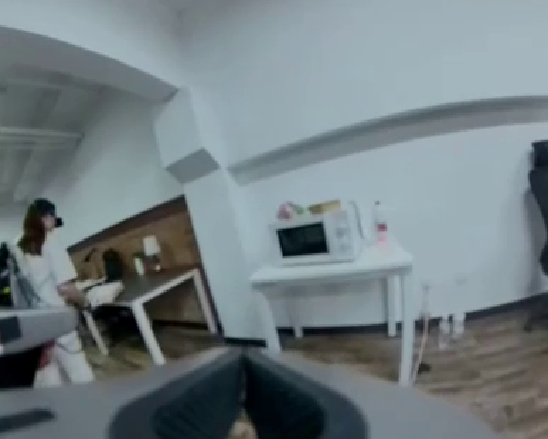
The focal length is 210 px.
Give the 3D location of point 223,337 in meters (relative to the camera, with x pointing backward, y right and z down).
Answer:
(-1.862, -0.485, 1.172)

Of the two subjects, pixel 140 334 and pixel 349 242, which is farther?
pixel 140 334

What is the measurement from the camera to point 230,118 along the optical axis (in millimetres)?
1528

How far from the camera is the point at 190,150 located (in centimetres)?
144.2

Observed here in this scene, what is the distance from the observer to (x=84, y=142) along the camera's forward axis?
7.543 ft

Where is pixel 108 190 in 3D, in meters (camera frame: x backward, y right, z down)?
(-2.186, -2.040, -0.419)

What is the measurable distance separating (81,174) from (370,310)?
12.904ft

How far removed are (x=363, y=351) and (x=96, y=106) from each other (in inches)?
156.40

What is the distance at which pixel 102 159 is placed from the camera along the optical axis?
216.8 cm

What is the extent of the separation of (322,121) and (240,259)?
1.136 metres

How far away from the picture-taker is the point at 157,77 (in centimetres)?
121.5

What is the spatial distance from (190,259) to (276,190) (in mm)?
1148

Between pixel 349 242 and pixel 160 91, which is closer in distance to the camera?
pixel 349 242

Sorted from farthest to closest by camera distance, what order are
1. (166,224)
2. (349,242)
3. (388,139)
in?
(166,224)
(388,139)
(349,242)

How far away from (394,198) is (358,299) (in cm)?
76.7

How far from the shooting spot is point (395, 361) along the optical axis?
1133 mm

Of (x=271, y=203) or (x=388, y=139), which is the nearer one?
(x=388, y=139)

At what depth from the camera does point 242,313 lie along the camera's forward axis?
164.8 centimetres

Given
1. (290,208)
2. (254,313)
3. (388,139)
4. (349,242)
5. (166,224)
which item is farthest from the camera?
(166,224)

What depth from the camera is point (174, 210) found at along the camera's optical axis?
201.8 cm

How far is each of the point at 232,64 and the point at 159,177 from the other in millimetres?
1202

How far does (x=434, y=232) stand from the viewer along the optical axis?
1311 millimetres

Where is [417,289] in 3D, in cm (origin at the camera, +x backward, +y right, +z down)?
(-137.3, 104.9, 47.6)
